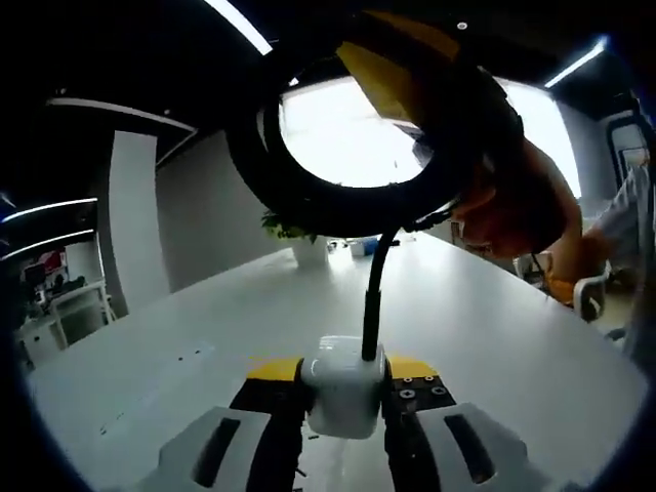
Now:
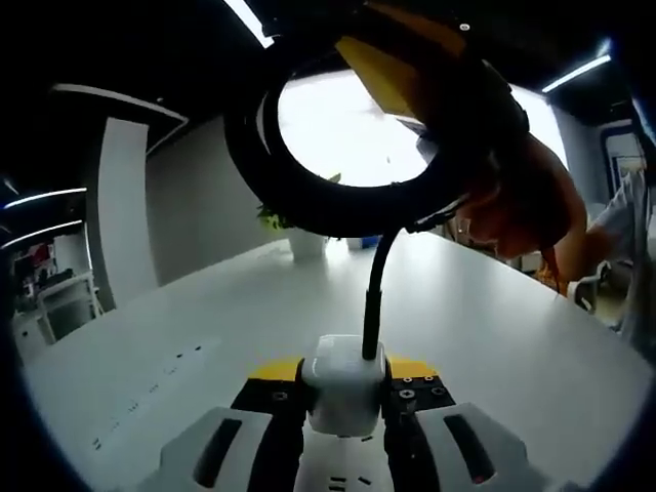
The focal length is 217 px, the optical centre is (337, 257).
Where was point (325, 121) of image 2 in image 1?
[331, 128]
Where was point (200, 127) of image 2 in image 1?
[209, 138]
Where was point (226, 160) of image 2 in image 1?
[235, 169]
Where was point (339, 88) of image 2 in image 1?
[343, 96]
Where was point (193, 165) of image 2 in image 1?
[203, 175]
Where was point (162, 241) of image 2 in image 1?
[174, 249]
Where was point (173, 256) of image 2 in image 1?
[185, 264]
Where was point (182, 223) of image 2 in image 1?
[194, 232]
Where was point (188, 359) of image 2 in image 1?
[189, 362]
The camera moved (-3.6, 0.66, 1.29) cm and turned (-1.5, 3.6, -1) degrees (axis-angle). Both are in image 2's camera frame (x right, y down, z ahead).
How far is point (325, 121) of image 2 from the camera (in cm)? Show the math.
Same point in image 1: (331, 128)
Lens distortion: too large to triangulate
Depth ~ 191.3 cm
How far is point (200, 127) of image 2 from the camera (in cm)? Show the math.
Same point in image 1: (209, 138)
Lens distortion: too large to triangulate
Depth ~ 201.6 cm
